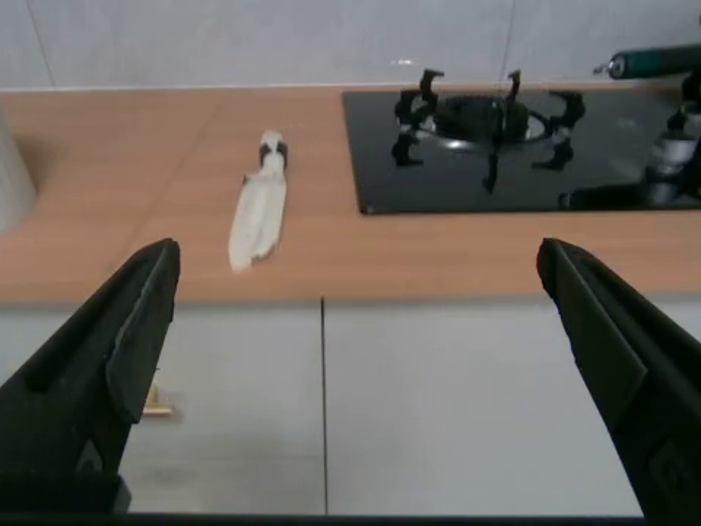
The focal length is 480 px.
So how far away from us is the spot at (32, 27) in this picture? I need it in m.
0.747
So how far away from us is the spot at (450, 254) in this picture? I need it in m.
0.406
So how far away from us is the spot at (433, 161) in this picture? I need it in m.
0.540
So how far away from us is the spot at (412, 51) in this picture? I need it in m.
0.816
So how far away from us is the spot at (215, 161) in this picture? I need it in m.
0.547
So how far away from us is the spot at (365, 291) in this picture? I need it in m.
0.375
